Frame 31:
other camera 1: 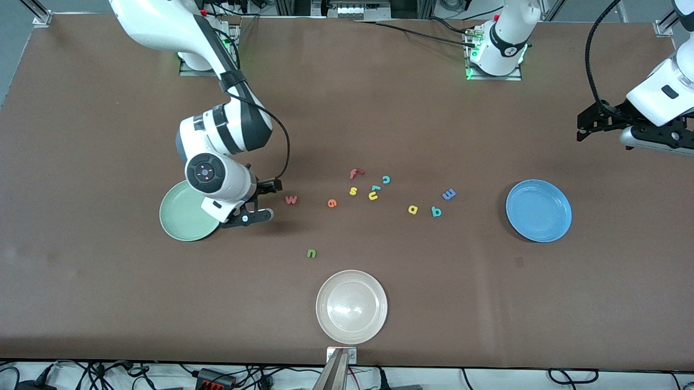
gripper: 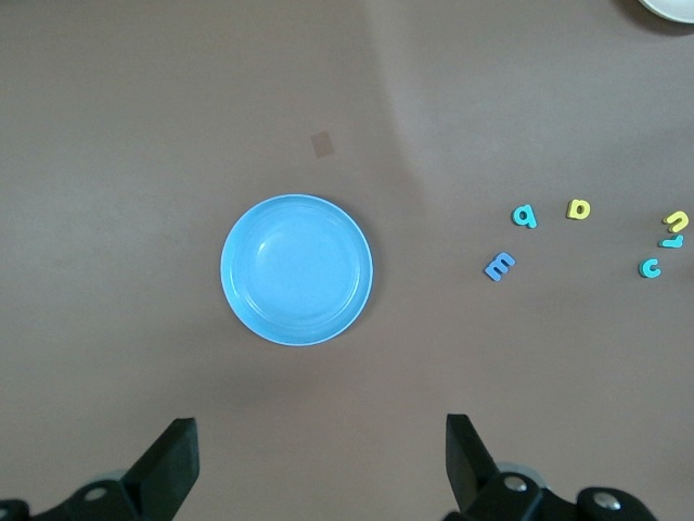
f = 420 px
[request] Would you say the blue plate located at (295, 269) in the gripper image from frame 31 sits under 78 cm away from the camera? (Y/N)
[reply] Y
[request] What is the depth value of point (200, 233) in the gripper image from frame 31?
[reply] Seen from the camera, point (200, 233) in the gripper image from frame 31 lies at a depth of 56.7 cm.
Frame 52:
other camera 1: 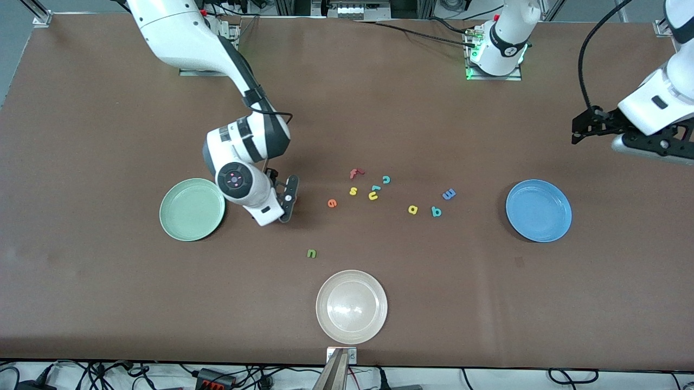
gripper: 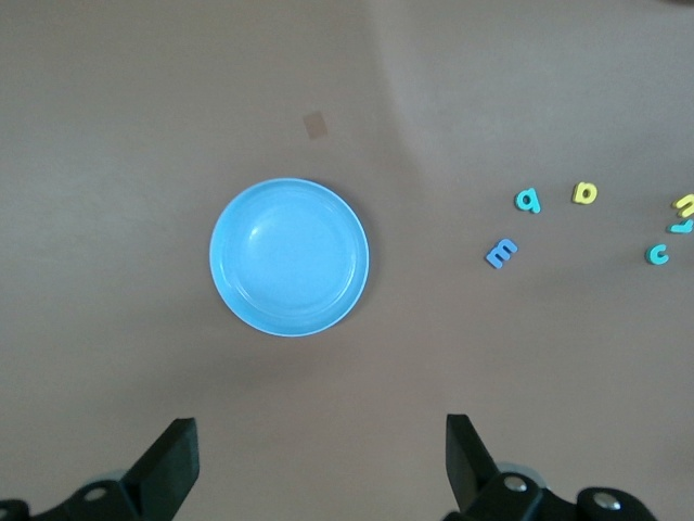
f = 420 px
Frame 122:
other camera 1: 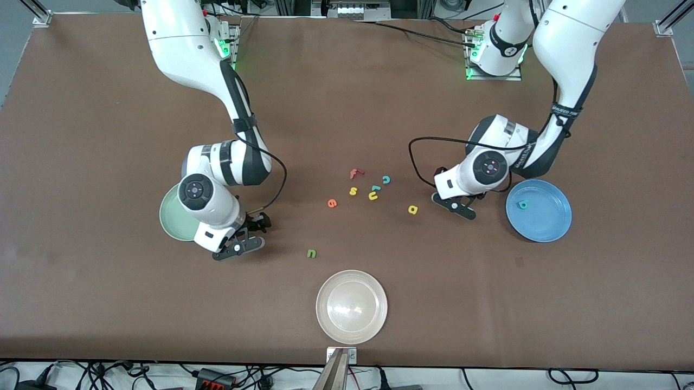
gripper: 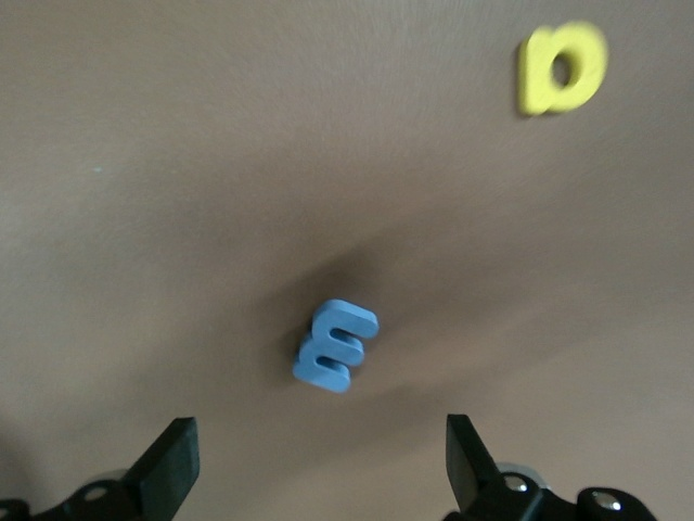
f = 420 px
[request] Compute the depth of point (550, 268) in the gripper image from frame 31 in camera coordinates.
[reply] Along the camera's viewing axis, point (550, 268) in the gripper image from frame 31 is 56.0 cm out.
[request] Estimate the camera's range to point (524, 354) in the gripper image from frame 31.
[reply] Point (524, 354) in the gripper image from frame 31 is at a depth of 57.4 cm.
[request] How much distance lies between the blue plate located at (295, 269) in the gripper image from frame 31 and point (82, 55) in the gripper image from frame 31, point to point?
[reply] The distance from the blue plate located at (295, 269) in the gripper image from frame 31 to point (82, 55) in the gripper image from frame 31 is 39.2 cm.
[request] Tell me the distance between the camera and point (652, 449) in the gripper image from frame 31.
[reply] The camera is separated from point (652, 449) in the gripper image from frame 31 by 58.5 cm.
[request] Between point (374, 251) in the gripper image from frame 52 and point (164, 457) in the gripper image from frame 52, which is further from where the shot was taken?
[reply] Of point (164, 457) in the gripper image from frame 52 and point (374, 251) in the gripper image from frame 52, the one sitting further away is point (374, 251) in the gripper image from frame 52.
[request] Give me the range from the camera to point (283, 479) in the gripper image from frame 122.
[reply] The scene depth at point (283, 479) in the gripper image from frame 122 is 19.7 cm.
